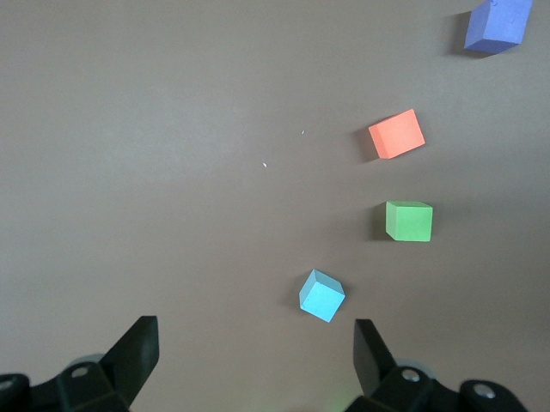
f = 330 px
Prompt: To reach the green block at (407, 218), which vertical direction in the picture must the blue block at (321, 293) travel?
Response: up

Prompt: Does the green block at (407, 218) span more than 6.5 inches in width? (yes/no)
Response: No.

Prompt: is the blue block at (321, 293) narrow enough for a gripper opening of 7 inches? (yes/no)
Response: Yes.

Prompt: Which way along the image's horizontal axis does the blue block at (321, 293) need to go to meet the green block at (407, 218)? Reply with left or right.
Response: right

